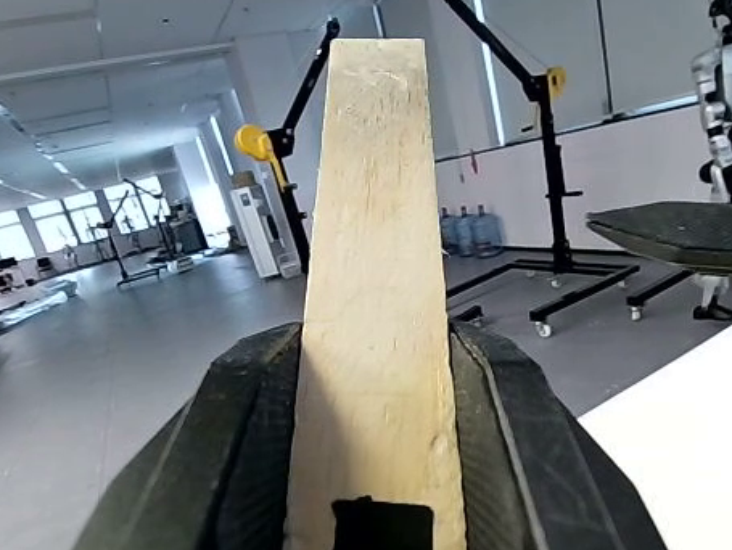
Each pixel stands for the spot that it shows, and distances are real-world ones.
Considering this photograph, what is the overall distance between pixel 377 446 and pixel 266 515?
2.0 cm

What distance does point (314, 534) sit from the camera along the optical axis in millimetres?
70

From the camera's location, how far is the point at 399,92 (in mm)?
123

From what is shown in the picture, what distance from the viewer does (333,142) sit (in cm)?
11.6

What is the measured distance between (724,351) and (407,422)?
72.5 centimetres

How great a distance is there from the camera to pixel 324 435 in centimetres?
7.8

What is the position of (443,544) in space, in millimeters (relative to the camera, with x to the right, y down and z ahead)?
(11, 39, 69)

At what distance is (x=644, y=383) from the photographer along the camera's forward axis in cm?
60.4

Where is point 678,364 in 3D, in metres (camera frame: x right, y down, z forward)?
(0.413, 0.118, 0.627)

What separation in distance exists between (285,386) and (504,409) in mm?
34

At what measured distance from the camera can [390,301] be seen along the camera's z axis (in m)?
0.092

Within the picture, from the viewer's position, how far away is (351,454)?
2.99 inches

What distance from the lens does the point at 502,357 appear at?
7.4cm

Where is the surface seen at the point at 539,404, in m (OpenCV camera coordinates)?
(0.023, 0.017, 0.063)

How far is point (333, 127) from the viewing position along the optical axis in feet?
0.389
